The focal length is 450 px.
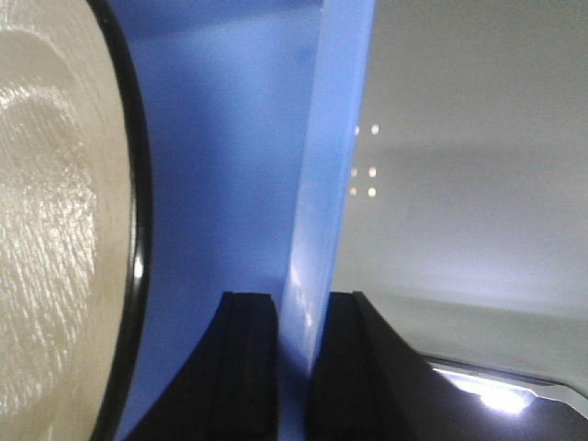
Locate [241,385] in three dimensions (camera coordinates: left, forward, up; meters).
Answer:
(0.009, 0.077, -0.031)

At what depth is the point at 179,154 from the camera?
184mm

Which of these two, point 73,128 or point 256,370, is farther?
point 73,128

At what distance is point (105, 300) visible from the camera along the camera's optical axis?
5.41 inches

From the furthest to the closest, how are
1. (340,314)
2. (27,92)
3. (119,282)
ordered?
(27,92) > (119,282) > (340,314)

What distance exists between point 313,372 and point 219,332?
0.021 metres

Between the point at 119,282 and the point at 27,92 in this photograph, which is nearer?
the point at 119,282

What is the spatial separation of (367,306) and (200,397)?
0.042 m

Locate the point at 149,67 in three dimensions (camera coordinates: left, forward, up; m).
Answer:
(0.061, 0.192, 0.058)

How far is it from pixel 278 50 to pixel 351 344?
0.114m

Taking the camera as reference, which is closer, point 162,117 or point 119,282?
point 119,282

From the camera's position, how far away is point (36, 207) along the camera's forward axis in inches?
6.72

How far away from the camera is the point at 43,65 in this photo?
16.2cm

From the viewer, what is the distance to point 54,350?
0.156m

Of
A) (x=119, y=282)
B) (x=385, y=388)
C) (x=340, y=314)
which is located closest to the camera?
(x=385, y=388)

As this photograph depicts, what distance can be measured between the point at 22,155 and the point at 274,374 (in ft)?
0.472

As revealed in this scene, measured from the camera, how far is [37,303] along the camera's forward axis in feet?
0.540

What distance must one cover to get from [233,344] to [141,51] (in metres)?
0.150

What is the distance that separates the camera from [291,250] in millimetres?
104

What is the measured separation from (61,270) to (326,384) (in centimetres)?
11.9

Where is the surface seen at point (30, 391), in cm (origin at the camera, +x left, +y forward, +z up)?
(9.1, 15.8, -6.4)

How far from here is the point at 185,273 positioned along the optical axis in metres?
0.183

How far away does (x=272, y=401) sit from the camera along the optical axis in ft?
0.242
